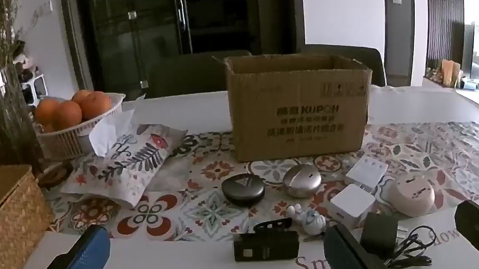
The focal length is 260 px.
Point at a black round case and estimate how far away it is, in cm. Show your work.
Pixel: (243, 189)
Opposite edges: (221, 189), (265, 189)
Size in the image = 265 - 221 = 44 px
True size ≈ 5.8 cm
Depth = focal length × true size / size in the image = 260 × 5.8 / 44 = 34.3 cm
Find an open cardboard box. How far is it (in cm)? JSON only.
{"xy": [298, 108], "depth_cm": 37.5}
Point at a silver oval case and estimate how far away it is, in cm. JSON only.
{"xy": [302, 180], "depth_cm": 33.6}
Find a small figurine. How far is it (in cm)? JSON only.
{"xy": [308, 219], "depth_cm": 27.9}
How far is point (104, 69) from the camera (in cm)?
171.6
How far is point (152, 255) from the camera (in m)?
0.287
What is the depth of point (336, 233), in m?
0.094
